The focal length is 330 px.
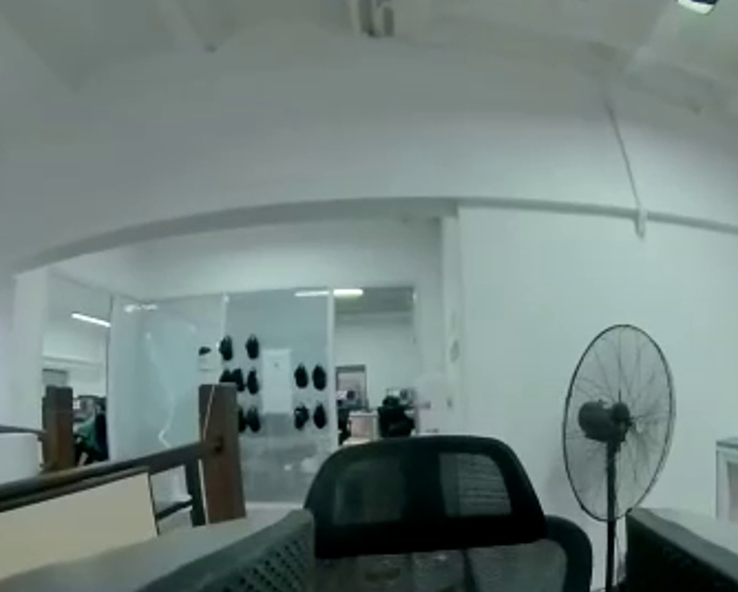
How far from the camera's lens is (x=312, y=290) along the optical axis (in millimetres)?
3765

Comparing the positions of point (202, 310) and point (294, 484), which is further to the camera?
point (202, 310)

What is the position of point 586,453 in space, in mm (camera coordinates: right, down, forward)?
(842, 626, 1032)

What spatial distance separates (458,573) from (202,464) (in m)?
1.490

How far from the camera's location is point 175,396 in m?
3.779

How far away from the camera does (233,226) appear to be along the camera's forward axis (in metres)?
1.989

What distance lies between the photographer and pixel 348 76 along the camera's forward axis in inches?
76.65

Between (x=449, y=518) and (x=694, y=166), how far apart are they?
2.552m

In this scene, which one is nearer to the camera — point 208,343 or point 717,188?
point 717,188

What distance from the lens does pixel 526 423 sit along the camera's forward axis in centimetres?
133.5

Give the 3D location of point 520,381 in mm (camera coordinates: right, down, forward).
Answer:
(687, 388, 1391)

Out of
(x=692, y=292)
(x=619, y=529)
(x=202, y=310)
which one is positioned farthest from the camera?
(x=202, y=310)

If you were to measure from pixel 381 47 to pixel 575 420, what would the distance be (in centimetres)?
241.0

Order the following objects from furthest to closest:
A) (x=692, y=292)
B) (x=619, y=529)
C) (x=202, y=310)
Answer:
(x=202, y=310) → (x=692, y=292) → (x=619, y=529)

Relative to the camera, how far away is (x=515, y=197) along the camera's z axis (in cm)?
159.2

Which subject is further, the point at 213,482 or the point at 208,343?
the point at 208,343

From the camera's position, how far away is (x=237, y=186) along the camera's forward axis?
1.856m

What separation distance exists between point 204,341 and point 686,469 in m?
4.506

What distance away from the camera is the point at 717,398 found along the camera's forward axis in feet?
3.756

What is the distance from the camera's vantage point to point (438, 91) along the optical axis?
1.835 metres

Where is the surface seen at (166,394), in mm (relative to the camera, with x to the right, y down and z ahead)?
(-2439, 1057, 3804)

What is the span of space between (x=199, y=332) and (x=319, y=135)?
2896mm

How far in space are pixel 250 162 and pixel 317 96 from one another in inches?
21.30
